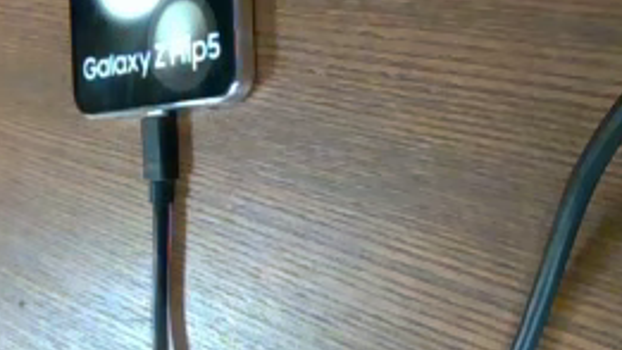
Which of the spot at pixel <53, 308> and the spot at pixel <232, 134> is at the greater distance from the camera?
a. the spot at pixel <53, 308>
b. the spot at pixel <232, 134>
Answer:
a. the spot at pixel <53, 308>
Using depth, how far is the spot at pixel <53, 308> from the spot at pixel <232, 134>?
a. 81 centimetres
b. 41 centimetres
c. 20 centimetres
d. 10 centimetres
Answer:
d. 10 centimetres
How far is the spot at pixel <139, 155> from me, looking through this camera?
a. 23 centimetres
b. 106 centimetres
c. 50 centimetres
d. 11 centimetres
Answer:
a. 23 centimetres
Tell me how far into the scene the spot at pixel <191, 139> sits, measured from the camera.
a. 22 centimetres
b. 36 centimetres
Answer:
a. 22 centimetres
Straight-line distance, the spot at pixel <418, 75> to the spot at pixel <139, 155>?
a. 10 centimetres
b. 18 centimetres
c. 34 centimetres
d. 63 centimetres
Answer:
a. 10 centimetres
